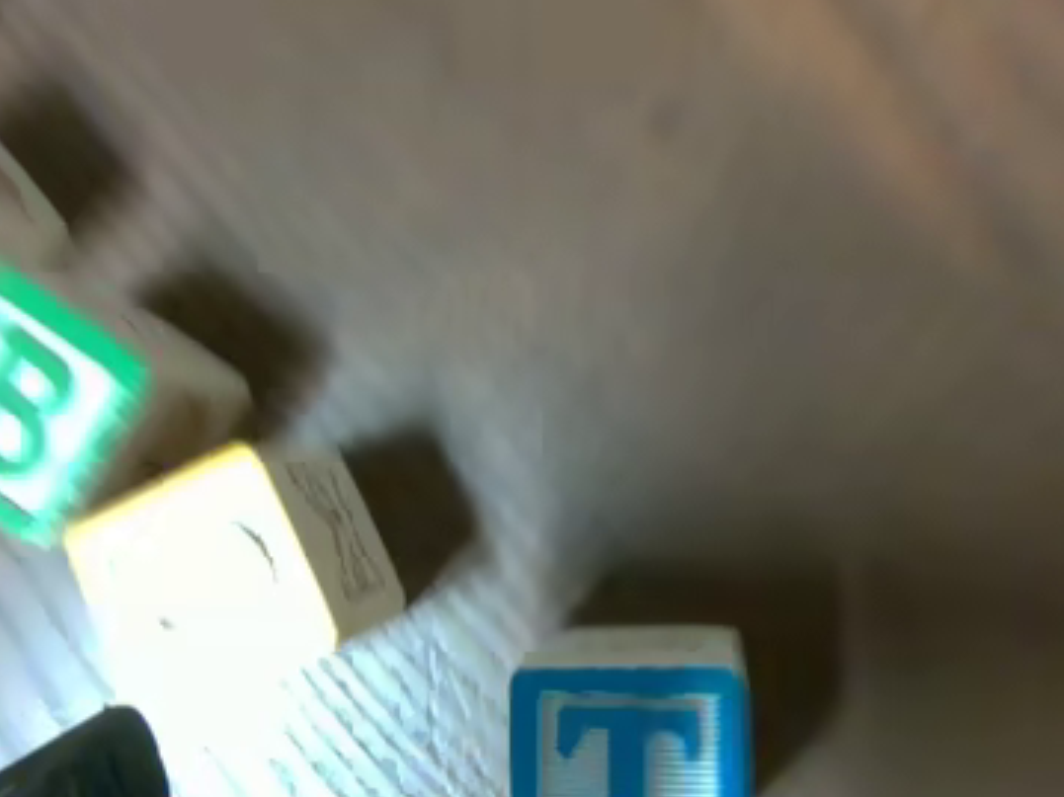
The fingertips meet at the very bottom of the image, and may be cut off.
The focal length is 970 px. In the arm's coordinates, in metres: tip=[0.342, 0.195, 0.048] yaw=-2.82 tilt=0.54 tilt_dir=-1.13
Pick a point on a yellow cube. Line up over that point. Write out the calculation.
Yellow cube: pixel (232, 564)
Spot straight below the gripper: (641, 720)
Offset right in the picture ≈ -0.055 m
Offset up in the picture ≈ 0.019 m
Picture right, in the arm's axes = (cos(yaw), sin(yaw)) = (cos(-2.82), sin(-2.82)) = (-0.949, -0.316)
Picture up, in the arm's axes = (-sin(yaw), cos(yaw)) = (0.316, -0.949)
Move = offset right * picture right + offset up * picture up = -0.055 * (-0.949, -0.316) + 0.019 * (0.316, -0.949) = (0.058, -0.001) m
New position = tip + move = (0.342, 0.195) + (0.058, -0.001) = (0.400, 0.194) m
Length of the move = sqrt(0.058^2 + (-0.001)^2) = 0.058 m
Lined up already (within 0.02 m)? 0.058 >= 0.02, so no
